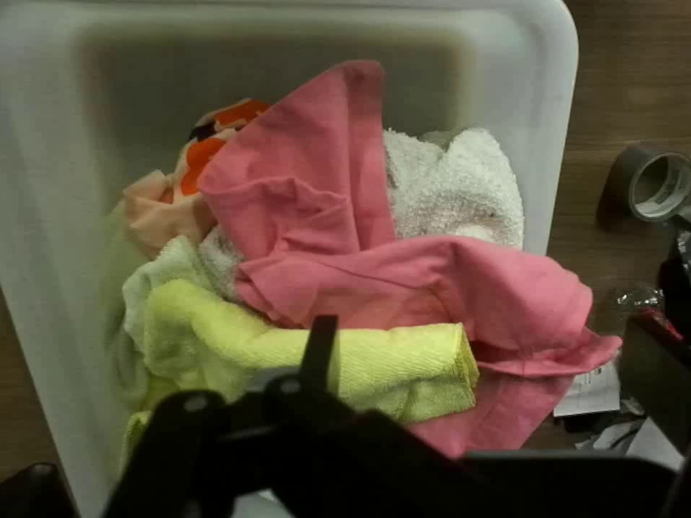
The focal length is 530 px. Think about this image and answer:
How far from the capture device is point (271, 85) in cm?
32.3

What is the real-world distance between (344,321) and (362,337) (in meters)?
0.02

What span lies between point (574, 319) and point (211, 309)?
183 mm

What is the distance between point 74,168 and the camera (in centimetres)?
30.0

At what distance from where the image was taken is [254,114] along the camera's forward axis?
0.31m

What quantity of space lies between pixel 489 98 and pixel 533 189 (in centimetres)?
7.0

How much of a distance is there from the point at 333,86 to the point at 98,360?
213 mm

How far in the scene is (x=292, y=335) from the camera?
0.842 ft

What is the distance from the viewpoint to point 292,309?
0.26 m

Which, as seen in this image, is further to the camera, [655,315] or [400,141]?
[655,315]

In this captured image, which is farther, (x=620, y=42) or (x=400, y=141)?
(x=620, y=42)

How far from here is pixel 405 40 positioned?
1.003 ft

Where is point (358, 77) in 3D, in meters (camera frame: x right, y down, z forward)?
(0.007, -0.095, 0.276)

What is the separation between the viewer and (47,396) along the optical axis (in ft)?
0.96

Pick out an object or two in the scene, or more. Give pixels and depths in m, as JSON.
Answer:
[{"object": "white fluffy cloth", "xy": [456, 183], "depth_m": 0.263}, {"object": "pink cloth", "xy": [324, 209], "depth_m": 0.264}, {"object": "folded yellow cloth", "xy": [388, 356], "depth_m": 0.250}]

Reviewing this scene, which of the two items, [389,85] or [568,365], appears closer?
[568,365]

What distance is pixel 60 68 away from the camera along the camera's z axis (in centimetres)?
28.4

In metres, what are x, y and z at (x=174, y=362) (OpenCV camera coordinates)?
(-0.097, 0.060, 0.310)
